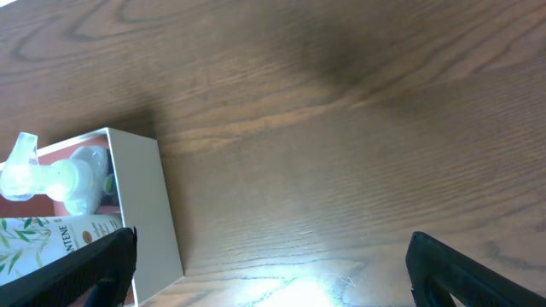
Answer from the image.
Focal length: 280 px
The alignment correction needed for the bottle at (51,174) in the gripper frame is 0.20 meters to the left and 0.05 meters down.
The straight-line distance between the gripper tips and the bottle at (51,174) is 0.25 meters.
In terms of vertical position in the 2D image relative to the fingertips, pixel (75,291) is further down.
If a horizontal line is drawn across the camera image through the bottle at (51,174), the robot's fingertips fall below it.
